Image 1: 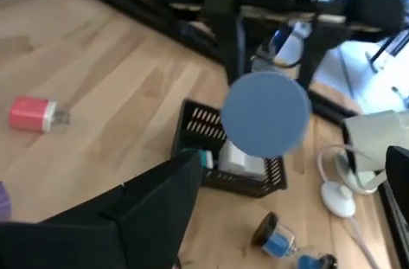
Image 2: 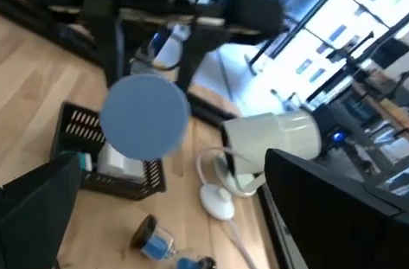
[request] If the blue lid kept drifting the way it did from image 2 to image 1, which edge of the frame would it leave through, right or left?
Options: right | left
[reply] right
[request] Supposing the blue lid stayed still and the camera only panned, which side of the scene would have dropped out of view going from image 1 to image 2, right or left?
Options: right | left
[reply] left
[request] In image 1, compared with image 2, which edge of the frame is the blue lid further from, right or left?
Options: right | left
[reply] left
